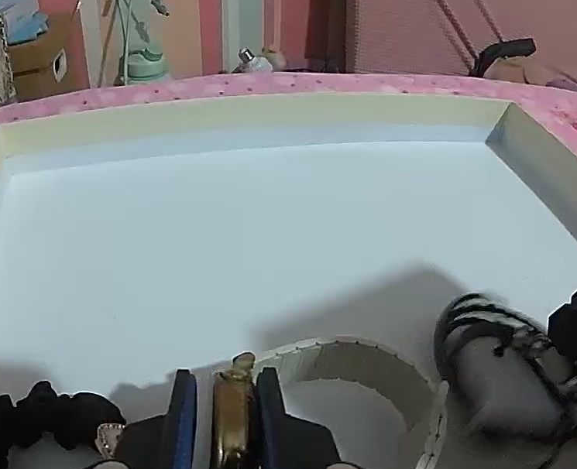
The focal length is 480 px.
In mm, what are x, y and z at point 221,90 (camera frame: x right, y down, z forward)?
(-46, -104, 330)

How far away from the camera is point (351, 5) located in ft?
2.789

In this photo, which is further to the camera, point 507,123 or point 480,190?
point 507,123

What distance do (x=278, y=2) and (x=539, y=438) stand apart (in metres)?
0.976

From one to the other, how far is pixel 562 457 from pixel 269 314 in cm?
12.6

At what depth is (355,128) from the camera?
28.4 cm

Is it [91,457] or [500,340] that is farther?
[500,340]

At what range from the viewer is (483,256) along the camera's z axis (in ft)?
0.727

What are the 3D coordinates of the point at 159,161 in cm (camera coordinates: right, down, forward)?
(-7.1, -4.1, 25.6)

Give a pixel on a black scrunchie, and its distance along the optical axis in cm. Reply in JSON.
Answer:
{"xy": [27, 433], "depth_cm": 11.8}

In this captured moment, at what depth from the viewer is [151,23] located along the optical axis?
86.9 centimetres

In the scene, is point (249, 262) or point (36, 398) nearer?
point (36, 398)

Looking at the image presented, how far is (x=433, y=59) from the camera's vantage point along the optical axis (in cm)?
94.3

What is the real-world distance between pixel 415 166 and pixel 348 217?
0.071 m

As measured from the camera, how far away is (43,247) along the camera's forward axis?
0.199 meters

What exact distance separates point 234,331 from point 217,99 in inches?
5.39

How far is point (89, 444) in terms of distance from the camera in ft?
0.411

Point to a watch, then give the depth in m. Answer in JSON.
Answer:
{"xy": [232, 447], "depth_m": 0.093}

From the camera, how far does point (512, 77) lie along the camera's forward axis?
0.933 metres
